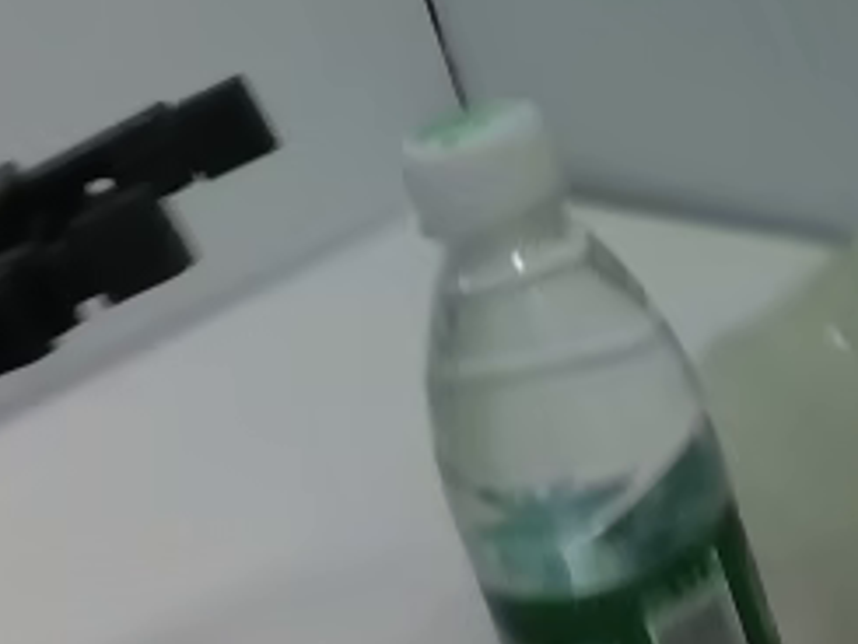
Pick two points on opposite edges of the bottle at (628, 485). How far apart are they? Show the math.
Real size ≈ 5.8 cm
Edge pixels: (464, 544), (722, 452)
Size in pixels = √((722 - 464)² + (544 - 452)²) = 274 px
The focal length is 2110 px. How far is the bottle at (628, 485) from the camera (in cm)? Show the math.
Distance from the camera = focal length · real size / size in pixels = 2110 · 5.8 / 274 = 44.7 cm
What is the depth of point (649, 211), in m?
0.907
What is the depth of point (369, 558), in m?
0.677
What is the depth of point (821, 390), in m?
0.606
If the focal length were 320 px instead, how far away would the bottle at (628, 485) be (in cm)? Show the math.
Distance from the camera = focal length · real size / size in pixels = 320 · 5.8 / 274 = 6.8 cm
